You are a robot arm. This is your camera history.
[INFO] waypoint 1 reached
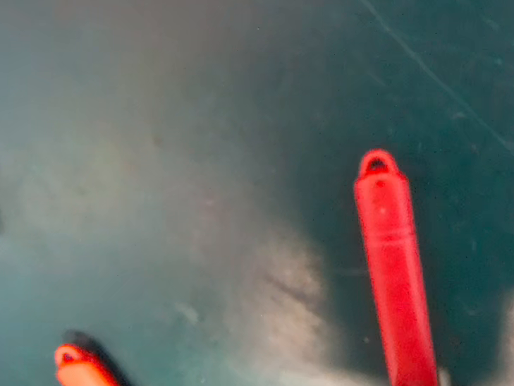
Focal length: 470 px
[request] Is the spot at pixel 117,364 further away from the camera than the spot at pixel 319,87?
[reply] Yes.
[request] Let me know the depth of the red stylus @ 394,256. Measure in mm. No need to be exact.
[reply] 81 mm.
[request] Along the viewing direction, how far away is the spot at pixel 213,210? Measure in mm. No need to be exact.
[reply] 95 mm.
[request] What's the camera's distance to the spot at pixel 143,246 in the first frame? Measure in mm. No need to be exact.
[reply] 103 mm.
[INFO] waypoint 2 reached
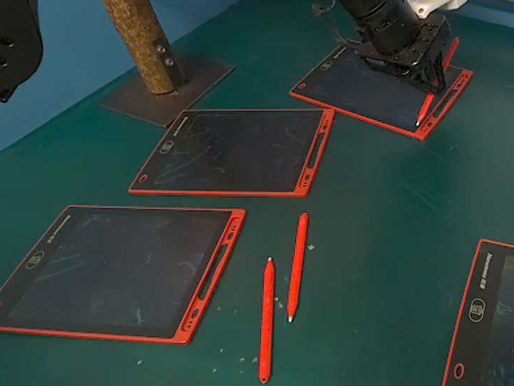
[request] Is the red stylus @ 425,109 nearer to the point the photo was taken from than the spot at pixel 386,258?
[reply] No.
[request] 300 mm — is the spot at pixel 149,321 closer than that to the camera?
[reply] No.
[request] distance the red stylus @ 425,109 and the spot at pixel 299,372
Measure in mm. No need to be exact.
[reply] 345 mm.
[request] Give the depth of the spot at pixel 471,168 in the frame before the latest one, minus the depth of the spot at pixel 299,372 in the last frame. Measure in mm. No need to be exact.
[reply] -349 mm.
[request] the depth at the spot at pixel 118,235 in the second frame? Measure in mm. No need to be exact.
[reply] 609 mm.
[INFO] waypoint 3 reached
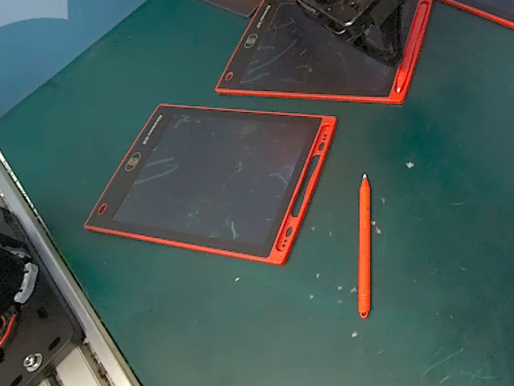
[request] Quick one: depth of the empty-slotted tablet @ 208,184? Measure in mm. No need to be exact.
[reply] 501 mm.
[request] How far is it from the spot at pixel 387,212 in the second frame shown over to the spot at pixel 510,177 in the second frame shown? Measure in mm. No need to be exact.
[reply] 144 mm.
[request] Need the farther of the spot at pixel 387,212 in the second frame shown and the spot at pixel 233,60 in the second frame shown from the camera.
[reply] The spot at pixel 233,60 in the second frame shown.
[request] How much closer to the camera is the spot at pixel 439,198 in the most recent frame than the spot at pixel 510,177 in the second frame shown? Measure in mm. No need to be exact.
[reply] 98 mm.
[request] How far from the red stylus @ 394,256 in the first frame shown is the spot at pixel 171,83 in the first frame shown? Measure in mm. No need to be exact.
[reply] 47 mm.
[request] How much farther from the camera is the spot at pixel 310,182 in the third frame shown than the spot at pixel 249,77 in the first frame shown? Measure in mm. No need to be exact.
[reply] 359 mm.
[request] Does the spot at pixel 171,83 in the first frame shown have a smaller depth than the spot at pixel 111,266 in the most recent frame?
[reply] Yes.
